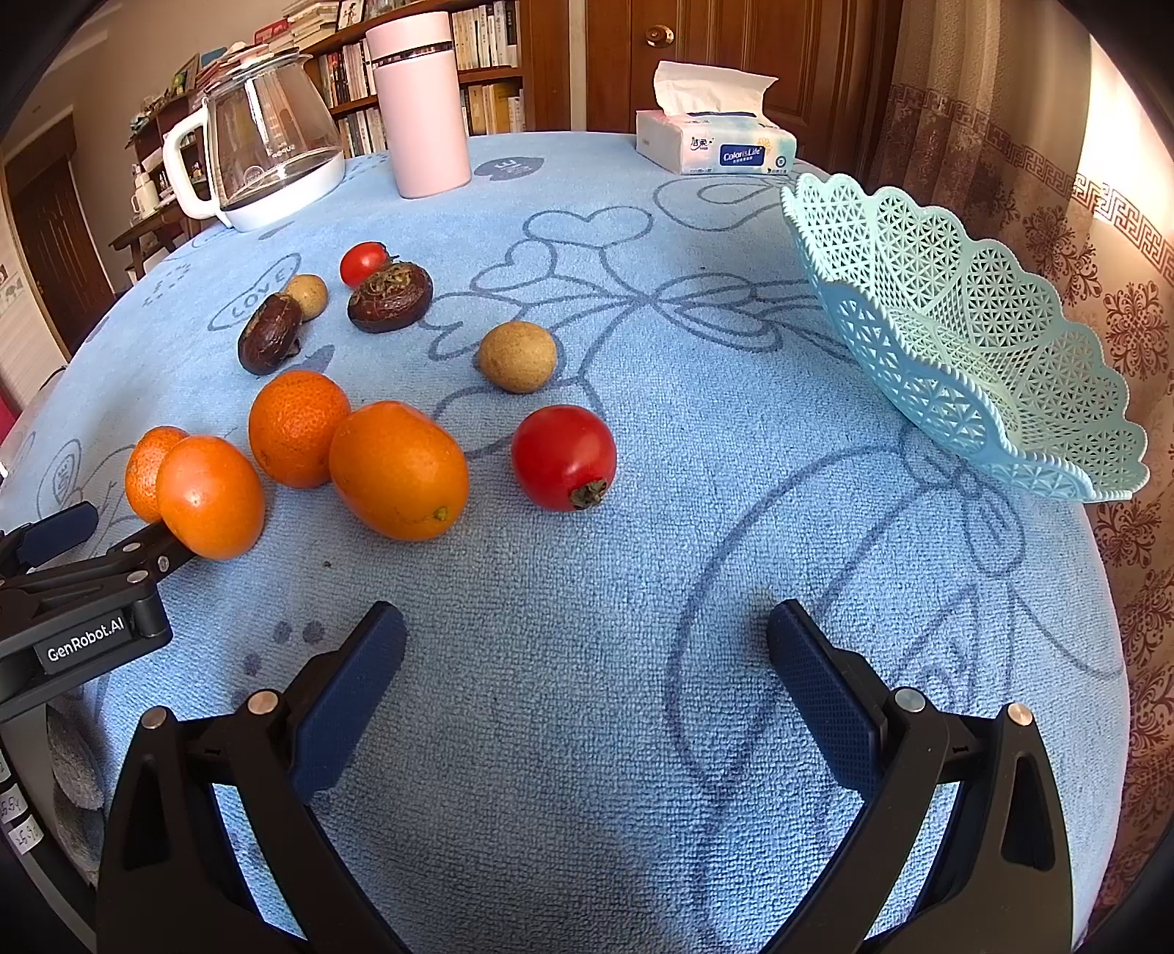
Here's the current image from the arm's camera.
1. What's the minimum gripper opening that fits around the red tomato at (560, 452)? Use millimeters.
28 mm
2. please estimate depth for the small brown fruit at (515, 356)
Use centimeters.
14.2 cm
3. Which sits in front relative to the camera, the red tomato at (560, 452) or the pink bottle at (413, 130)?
the red tomato
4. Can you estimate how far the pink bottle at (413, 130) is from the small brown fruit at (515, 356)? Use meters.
0.270 m
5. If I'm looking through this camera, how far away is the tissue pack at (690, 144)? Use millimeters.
283 mm
